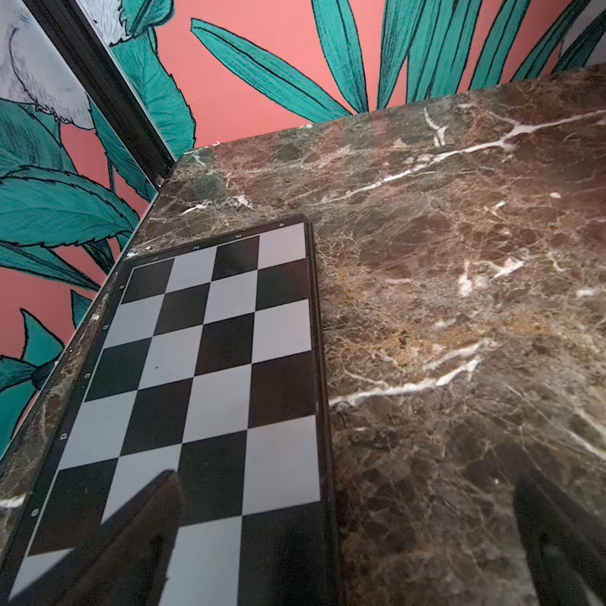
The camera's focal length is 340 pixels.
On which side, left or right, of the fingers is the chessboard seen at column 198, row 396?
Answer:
Left.
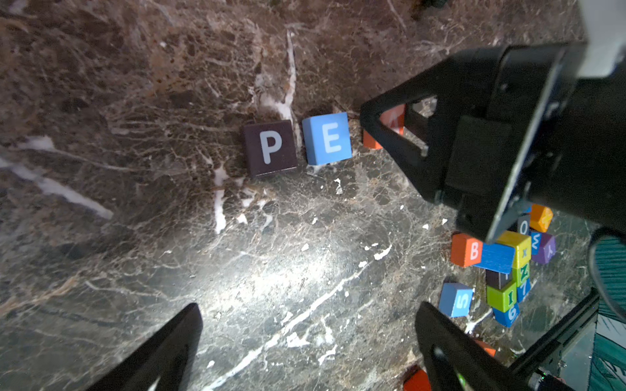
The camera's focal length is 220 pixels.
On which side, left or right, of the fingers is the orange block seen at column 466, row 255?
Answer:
Right.
